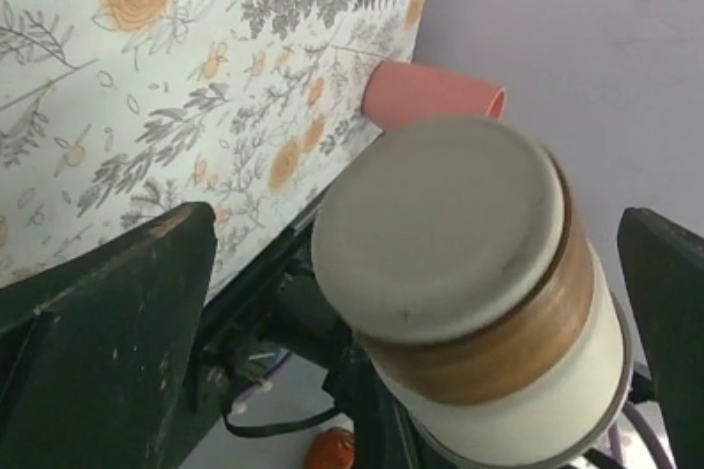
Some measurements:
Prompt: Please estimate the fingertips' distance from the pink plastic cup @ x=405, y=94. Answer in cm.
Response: Approximately 43 centimeters

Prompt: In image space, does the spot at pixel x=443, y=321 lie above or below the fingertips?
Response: Below

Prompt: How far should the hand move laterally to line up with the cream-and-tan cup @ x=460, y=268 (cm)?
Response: Right 1 centimeter

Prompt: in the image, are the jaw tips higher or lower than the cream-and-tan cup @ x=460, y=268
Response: Higher

